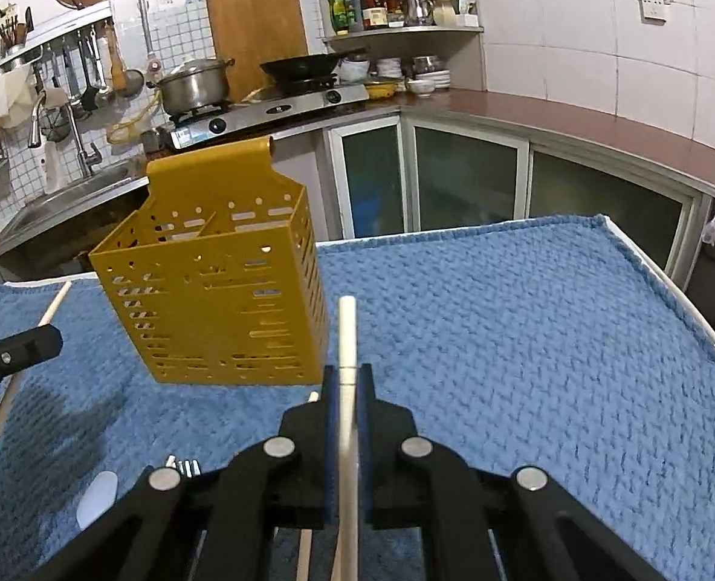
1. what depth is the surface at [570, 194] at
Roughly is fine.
88 cm
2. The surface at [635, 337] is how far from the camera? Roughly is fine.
26 cm
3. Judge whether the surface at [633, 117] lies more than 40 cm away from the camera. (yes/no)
yes
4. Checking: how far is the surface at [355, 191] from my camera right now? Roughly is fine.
134 cm
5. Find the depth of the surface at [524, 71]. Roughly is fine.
128 cm
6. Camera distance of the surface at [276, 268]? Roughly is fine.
22 cm
